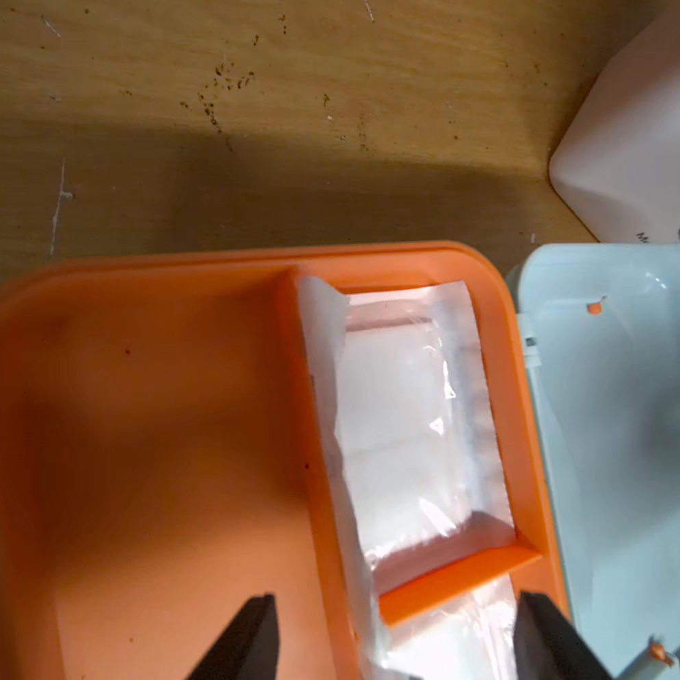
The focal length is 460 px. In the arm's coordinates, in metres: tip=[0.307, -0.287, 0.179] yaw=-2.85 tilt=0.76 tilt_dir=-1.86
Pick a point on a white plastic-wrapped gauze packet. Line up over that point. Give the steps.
White plastic-wrapped gauze packet: pixel (392, 347)
Going straight down, the gripper lands at: (296, 547)
Offset right in the image ≈ 0.031 m
Offset up in the image ≈ 0.065 m
Image right, in the arm's axes = (cos(yaw), sin(yaw)) = (cos(-2.85), sin(-2.85)) = (-0.958, -0.287)
Image up, in the arm's axes = (-sin(yaw), cos(yaw)) = (0.287, -0.958)
Move = offset right · image right + offset up · image up = 0.031 · (-0.958, -0.287) + 0.065 · (0.287, -0.958) = (-0.011, -0.071) m
Goal = tip + move = (0.307, -0.287) + (-0.011, -0.071) = (0.296, -0.358) m
Distance to move = √((-0.011)² + (-0.071)²) = 0.072 m
Lined up to begin with (within 0.02 m)? 0.072 ≥ 0.02, so no
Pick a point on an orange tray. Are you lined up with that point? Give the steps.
Orange tray: pixel (147, 577)
Going straight down, the gripper lands at: (296, 547)
Offset right in the image ≈ -0.044 m
Offset up in the image ≈ -0.004 m
Image right, in the arm's axes = (cos(yaw), sin(yaw)) = (cos(-2.85), sin(-2.85)) = (-0.958, -0.287)
Image up, in the arm's axes = (-sin(yaw), cos(yaw)) = (0.287, -0.958)
Move = offset right · image right + offset up · image up = -0.044 · (-0.958, -0.287) + (-0.004) · (0.287, -0.958) = (0.041, 0.016) m
Goal = tip + move = (0.307, -0.287) + (0.041, 0.016) = (0.348, -0.271) m
Distance to move = √(0.041² + 0.016²) = 0.044 m
Lined up (within 0.02 m)? 0.044 ≥ 0.02, so no
